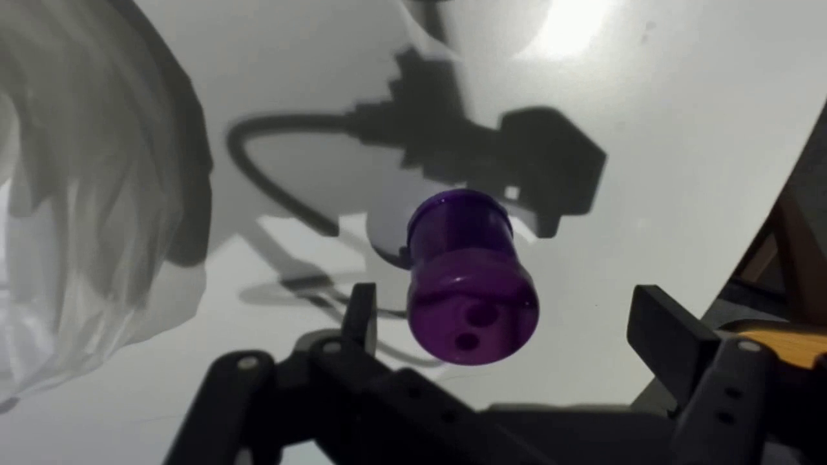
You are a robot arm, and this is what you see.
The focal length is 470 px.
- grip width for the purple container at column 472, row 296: 3.8 cm
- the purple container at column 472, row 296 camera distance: 14.9 cm
